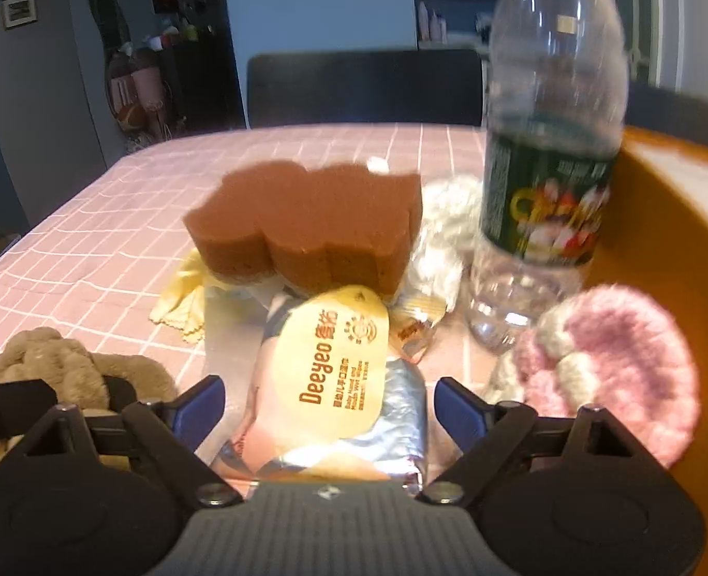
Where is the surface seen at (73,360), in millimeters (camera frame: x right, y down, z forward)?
(-131, 34, 145)

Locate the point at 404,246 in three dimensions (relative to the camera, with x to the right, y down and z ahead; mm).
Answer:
(21, -17, 162)

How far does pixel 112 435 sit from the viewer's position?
76mm

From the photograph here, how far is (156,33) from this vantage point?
2351mm

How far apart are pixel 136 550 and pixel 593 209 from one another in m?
0.17

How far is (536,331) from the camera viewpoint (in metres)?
0.14

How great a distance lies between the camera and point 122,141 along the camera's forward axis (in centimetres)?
233.1

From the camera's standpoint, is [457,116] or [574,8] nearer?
[574,8]

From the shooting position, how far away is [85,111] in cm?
192.2

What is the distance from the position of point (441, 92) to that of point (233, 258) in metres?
0.53

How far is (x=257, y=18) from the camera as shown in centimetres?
152.5

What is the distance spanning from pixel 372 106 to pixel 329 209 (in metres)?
0.49

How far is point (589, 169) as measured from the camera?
12.6 centimetres

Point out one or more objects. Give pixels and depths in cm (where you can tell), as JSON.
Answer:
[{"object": "brown sponge", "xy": [306, 235], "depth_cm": 16.2}, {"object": "clear water bottle", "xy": [549, 147]}, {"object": "yellow label", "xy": [342, 375]}, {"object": "orange bin", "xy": [668, 230]}]

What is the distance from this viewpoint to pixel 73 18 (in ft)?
5.08

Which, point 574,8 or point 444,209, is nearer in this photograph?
point 574,8

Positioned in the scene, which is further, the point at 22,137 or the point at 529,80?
the point at 22,137

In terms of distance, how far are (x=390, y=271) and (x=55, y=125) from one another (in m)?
2.60
